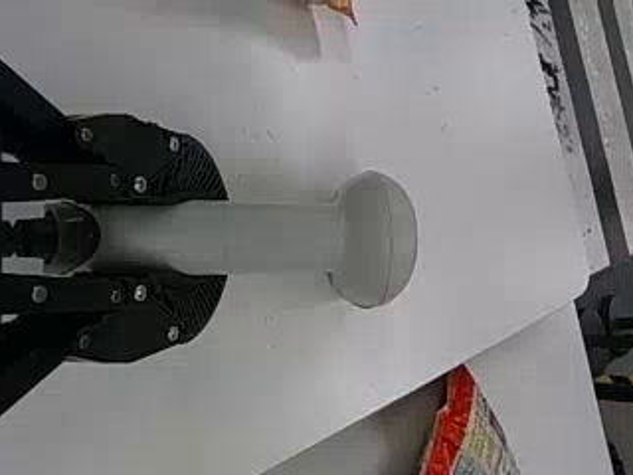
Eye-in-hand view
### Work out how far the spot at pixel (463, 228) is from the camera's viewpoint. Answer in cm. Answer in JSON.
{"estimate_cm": 33.6}

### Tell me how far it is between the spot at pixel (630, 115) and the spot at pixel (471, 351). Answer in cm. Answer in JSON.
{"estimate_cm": 352.4}

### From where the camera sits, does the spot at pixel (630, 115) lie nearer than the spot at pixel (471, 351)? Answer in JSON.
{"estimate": false}

